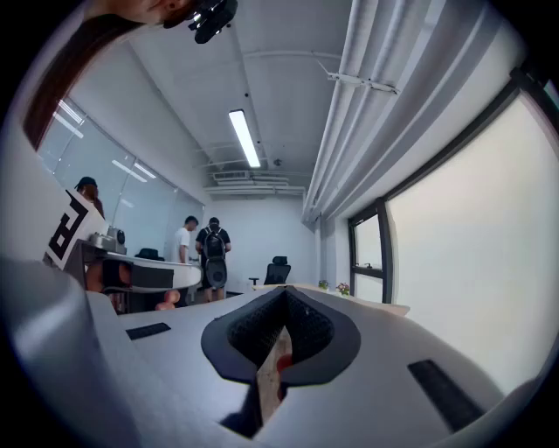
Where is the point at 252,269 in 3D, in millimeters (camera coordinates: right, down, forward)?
(-832, 1214, 3248)

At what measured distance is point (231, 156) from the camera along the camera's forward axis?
9.803 feet

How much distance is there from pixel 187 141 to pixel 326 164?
3.141 m

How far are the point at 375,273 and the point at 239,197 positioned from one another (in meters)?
3.735

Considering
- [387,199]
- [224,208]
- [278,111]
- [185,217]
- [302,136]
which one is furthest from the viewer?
[224,208]

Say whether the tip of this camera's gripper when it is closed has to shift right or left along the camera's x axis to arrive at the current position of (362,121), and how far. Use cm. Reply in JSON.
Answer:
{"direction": "right", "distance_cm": 55.1}

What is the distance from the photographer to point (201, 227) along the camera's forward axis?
344.0 centimetres

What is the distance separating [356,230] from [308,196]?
40.71 inches

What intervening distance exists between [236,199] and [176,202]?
165.9cm

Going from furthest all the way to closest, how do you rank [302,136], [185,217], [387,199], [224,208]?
[224,208] → [185,217] → [302,136] → [387,199]

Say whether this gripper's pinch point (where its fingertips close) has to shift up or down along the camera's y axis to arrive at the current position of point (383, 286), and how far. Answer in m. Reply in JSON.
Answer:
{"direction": "down", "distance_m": 0.650}

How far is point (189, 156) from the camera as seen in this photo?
255.5 cm

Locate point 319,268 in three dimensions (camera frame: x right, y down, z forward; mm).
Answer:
(742, 988, 2750)

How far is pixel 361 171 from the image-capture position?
1.310m

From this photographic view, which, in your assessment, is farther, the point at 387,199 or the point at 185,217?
the point at 185,217

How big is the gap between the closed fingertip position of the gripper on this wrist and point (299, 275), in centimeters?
333.9

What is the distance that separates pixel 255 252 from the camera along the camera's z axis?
3.363m

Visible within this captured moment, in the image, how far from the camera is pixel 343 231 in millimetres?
2264

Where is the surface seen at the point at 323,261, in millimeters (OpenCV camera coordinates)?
(875, 874, 2886)

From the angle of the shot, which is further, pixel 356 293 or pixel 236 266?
pixel 236 266

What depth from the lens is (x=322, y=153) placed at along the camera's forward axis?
1.097 meters

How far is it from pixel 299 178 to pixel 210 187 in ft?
8.032

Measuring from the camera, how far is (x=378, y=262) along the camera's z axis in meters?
1.461

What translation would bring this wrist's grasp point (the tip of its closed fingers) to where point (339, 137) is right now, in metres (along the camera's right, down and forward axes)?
(0.478, -0.793, 0.884)

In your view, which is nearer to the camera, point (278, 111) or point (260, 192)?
point (278, 111)

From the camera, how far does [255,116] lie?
1988mm

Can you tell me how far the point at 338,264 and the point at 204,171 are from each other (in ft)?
13.144
